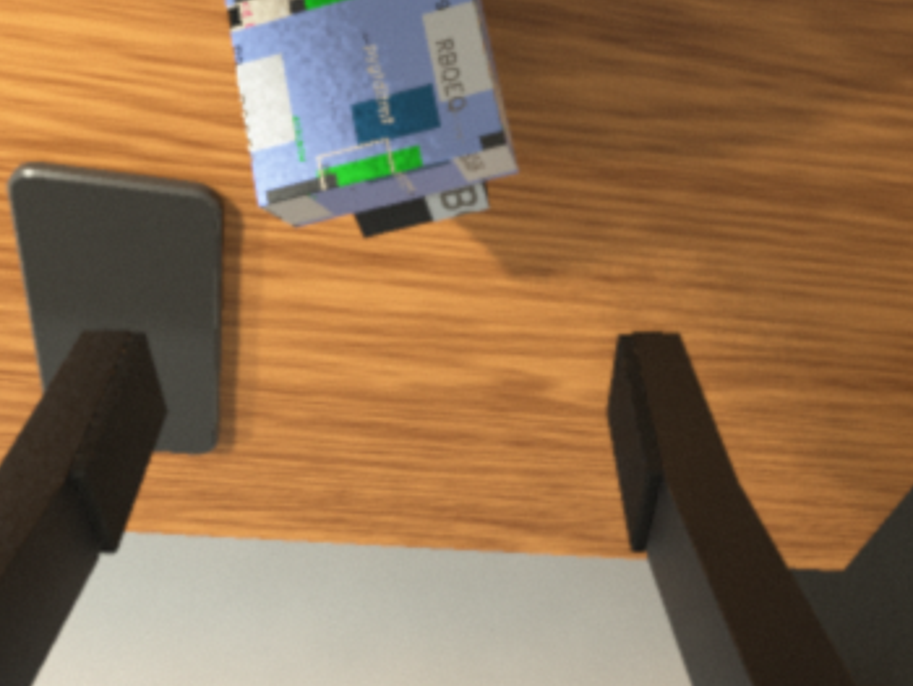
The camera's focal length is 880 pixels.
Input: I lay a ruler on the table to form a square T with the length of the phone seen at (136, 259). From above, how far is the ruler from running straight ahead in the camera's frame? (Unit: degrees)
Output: 79
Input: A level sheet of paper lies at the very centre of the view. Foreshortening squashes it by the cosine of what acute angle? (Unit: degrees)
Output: 45
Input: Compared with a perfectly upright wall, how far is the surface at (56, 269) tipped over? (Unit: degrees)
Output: 90
